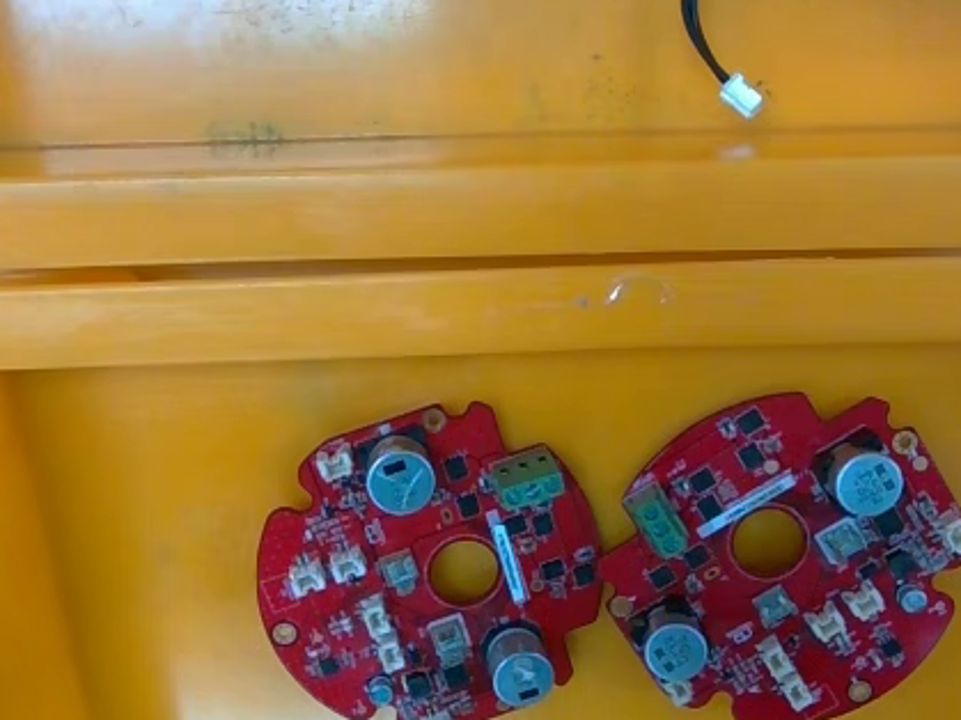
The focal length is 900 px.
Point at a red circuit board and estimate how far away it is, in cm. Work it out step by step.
Position in the image: (386, 622)
Edge pixels: (273, 645), (583, 495)
Span in pixels = √((583 − 273)² + (645 − 495)²) = 344 px
Real span ≈ 9.1 cm
Distance from the camera = focal length × real span / span in pixels = 900 × 9.1 / 344 = 23.8 cm
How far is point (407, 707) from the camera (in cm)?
24.9
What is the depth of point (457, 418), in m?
0.230
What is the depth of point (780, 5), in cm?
19.9
